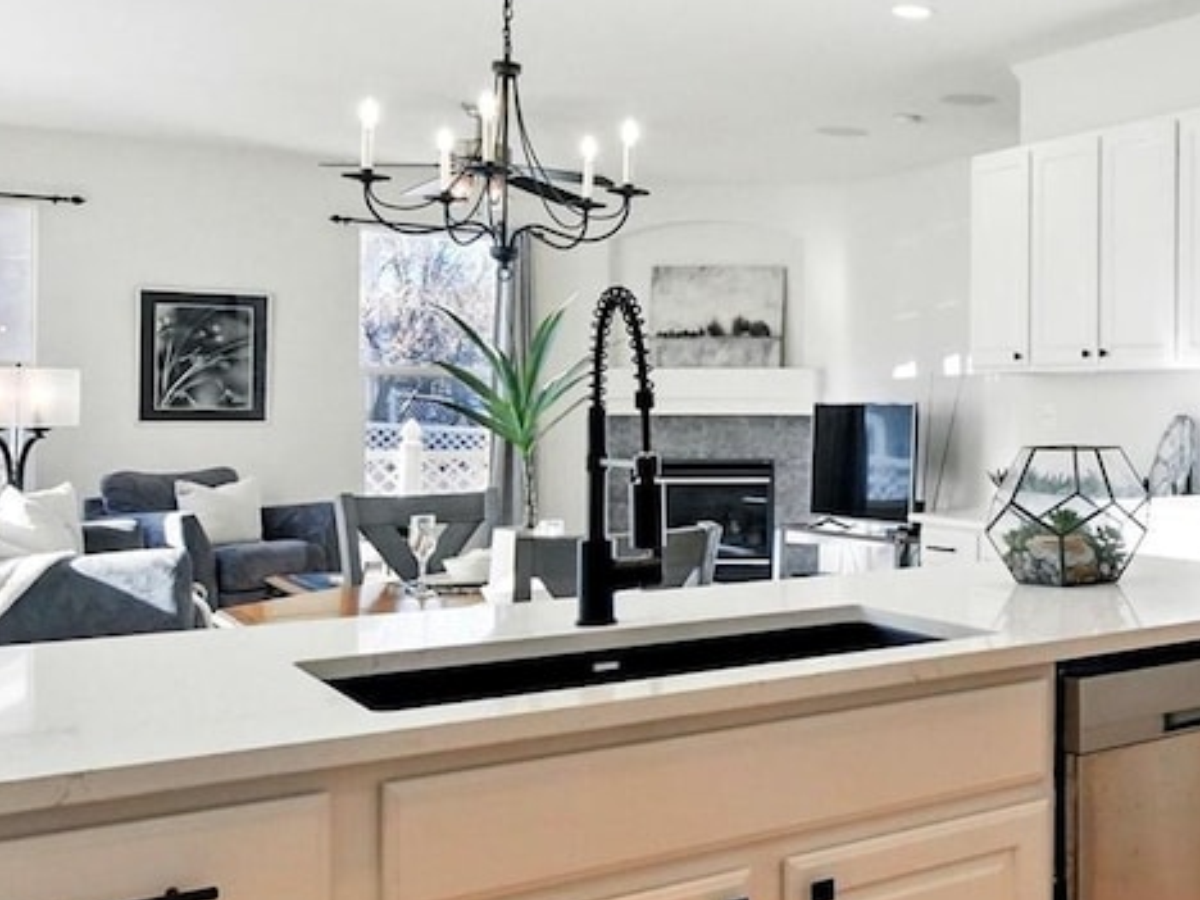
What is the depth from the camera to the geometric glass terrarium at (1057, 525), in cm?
240.8
